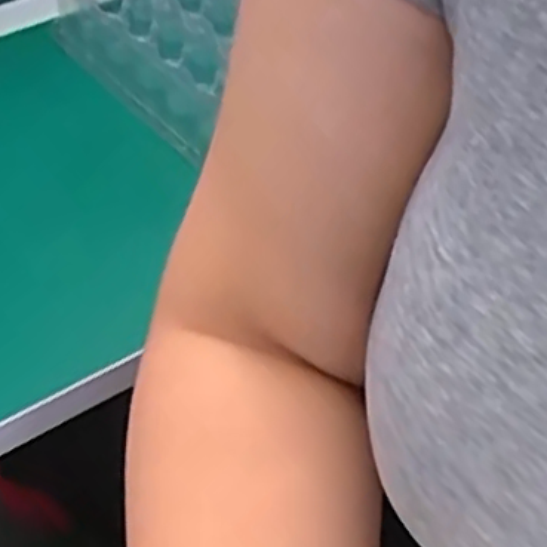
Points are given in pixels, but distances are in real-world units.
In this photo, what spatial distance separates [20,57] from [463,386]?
0.48 meters

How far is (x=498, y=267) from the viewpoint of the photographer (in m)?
0.21

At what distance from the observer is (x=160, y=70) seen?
52.8 centimetres

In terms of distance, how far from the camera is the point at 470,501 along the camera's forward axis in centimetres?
22.9

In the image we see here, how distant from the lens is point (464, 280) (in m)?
0.22

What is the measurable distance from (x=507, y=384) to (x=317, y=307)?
0.09 m

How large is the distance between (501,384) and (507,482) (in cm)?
2.6

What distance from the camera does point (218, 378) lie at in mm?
290

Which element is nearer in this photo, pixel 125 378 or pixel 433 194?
pixel 433 194

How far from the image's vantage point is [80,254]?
73.1cm

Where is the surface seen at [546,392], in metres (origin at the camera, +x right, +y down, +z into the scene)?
(0.065, 0.028, 0.206)

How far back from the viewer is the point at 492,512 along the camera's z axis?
0.22 meters

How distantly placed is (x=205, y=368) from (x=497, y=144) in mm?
132

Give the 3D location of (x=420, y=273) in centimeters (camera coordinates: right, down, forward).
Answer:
(4.0, 0.0, 23.4)

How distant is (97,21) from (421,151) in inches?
14.45

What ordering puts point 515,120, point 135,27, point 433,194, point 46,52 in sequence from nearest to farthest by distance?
point 515,120 → point 433,194 → point 135,27 → point 46,52

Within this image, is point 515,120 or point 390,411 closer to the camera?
point 515,120

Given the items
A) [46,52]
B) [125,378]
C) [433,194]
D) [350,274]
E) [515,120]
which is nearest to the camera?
[515,120]

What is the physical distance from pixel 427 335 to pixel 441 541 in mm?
64

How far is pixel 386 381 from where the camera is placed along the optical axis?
0.815 feet

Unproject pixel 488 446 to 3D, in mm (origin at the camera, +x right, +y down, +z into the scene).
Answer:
(55, 44, 219)

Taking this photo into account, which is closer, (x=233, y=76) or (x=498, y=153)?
(x=498, y=153)

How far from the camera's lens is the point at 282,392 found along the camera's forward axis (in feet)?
0.95
